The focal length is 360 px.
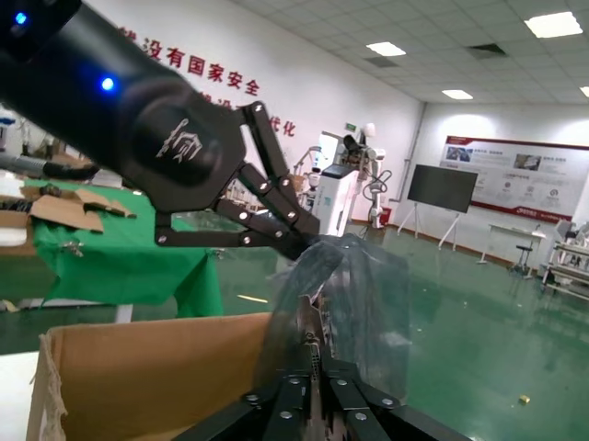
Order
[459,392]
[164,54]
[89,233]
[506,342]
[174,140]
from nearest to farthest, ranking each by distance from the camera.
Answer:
[174,140] → [89,233] → [459,392] → [506,342] → [164,54]

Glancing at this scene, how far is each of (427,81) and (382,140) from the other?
138.3cm

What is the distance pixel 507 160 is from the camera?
20.707ft

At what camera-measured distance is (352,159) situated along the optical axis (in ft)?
11.910

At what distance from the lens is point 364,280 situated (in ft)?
0.641

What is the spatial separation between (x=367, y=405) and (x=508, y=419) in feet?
7.904

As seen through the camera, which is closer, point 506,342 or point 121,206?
point 121,206

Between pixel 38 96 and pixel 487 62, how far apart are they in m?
6.066

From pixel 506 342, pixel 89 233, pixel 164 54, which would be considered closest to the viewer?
pixel 89 233

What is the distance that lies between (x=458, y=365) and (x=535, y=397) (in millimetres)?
459

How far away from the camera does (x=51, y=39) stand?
0.529 feet

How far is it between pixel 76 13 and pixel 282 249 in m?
0.170

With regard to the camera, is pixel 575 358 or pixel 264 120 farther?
pixel 575 358

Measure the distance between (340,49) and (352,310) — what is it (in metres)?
6.681

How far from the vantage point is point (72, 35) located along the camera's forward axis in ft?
0.541

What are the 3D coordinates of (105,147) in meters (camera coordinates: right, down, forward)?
(-0.100, -0.040, 0.188)

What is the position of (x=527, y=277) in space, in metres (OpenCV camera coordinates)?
(3.701, 0.870, 5.714)

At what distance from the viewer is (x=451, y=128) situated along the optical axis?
706.0 centimetres

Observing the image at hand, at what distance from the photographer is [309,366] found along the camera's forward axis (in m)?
0.134

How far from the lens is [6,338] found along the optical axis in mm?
1698

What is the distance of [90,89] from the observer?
0.175m

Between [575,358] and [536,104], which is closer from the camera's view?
[575,358]

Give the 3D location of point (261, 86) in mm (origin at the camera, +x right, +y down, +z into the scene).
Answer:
(-581, -2283, 6033)
